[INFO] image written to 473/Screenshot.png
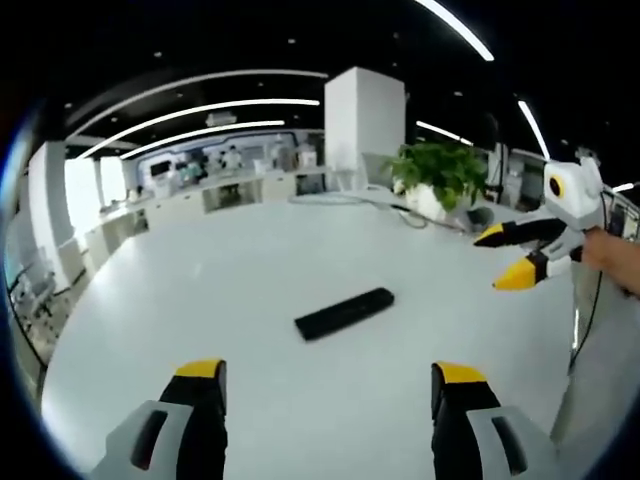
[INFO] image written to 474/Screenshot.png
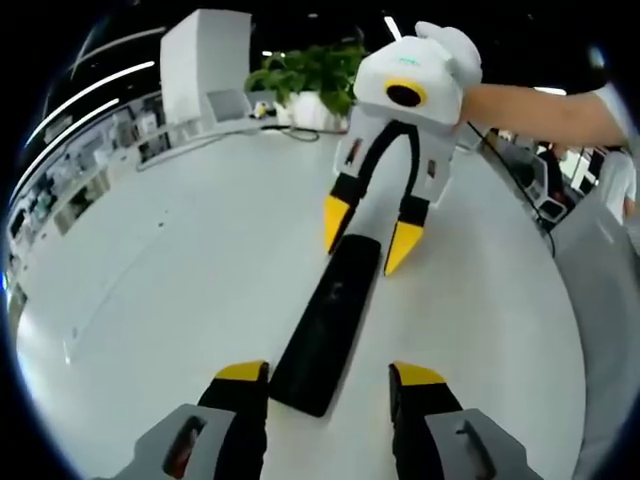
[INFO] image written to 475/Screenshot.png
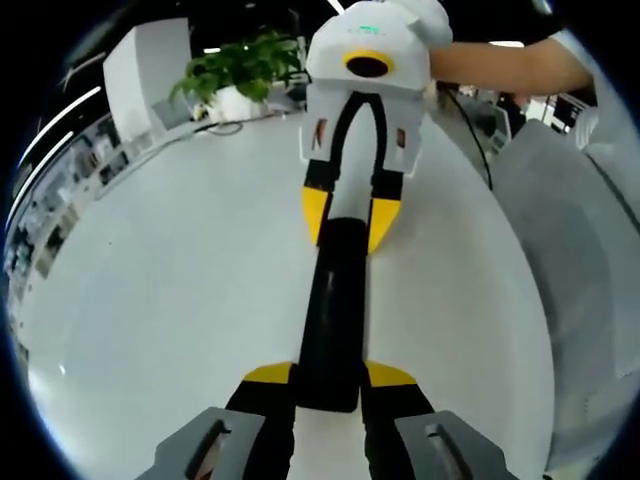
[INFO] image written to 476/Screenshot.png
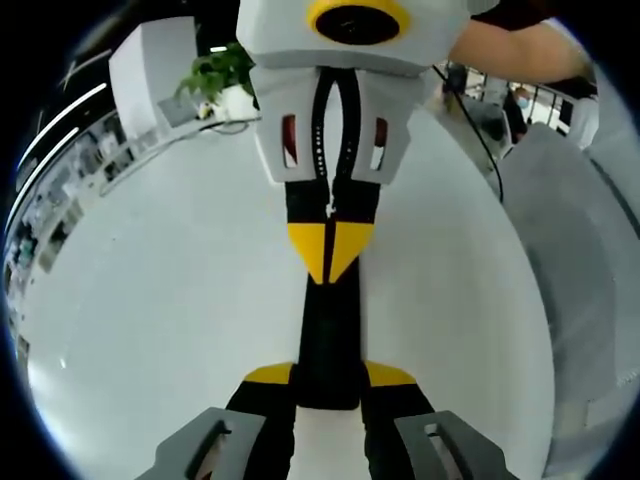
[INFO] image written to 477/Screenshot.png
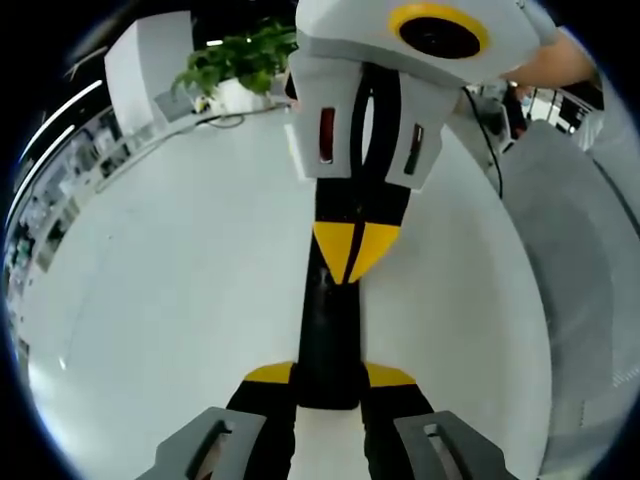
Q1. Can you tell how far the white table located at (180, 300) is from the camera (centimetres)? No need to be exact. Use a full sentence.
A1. The depth at the white table located at (180, 300) is 15 cm.

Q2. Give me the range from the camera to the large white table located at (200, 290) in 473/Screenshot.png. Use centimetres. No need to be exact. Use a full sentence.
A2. The picture puts the large white table located at (200, 290) in 473/Screenshot.png at a depth of 34 cm.

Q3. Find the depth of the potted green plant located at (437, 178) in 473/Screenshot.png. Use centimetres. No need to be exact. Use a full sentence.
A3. The estimated depth of the potted green plant located at (437, 178) in 473/Screenshot.png from the camera is 60 cm.

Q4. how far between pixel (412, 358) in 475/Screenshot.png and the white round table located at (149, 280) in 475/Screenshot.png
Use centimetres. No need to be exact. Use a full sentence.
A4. Measured point to point, pixel (412, 358) in 475/Screenshot.png and the white round table located at (149, 280) in 475/Screenshot.png are 27 cm apart.

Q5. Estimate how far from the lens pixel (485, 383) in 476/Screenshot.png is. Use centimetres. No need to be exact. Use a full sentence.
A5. Pixel (485, 383) in 476/Screenshot.png has a depth from the camera of 11 cm.

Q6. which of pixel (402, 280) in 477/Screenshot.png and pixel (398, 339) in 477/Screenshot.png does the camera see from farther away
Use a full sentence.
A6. In terms of distance to the camera, between pixel (402, 280) in 477/Screenshot.png and pixel (398, 339) in 477/Screenshot.png the larger belongs to pixel (402, 280) in 477/Screenshot.png.

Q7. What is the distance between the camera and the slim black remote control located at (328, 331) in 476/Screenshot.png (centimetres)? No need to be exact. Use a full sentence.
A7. From where the picture was taken, the slim black remote control located at (328, 331) in 476/Screenshot.png is about 13 cm away.

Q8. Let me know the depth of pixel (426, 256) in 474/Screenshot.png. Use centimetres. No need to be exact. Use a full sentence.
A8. From where the picture was taken, pixel (426, 256) in 474/Screenshot.png is about 21 cm away.

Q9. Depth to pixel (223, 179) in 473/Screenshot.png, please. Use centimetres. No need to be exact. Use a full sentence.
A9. Relative to the camera, pixel (223, 179) in 473/Screenshot.png sits at a depth of 260 cm.

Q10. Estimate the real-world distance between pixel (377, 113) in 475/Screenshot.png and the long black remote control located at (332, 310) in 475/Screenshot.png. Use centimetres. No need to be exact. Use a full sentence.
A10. The distance of pixel (377, 113) in 475/Screenshot.png from the long black remote control located at (332, 310) in 475/Screenshot.png is about 15 cm.

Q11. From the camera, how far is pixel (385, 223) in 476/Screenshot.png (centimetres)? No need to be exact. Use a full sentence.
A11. Looking through the camera, pixel (385, 223) in 476/Screenshot.png is about 21 cm away.

